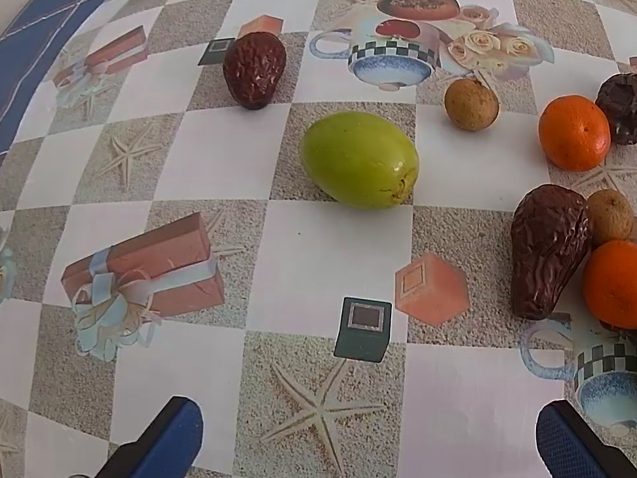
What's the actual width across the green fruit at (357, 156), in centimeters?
5.0 cm
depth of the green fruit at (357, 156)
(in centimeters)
14.9 cm
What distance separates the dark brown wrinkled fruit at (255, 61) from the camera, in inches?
7.1 in
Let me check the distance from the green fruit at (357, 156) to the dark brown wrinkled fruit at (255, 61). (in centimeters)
9.2 cm
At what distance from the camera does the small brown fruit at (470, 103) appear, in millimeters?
169 mm
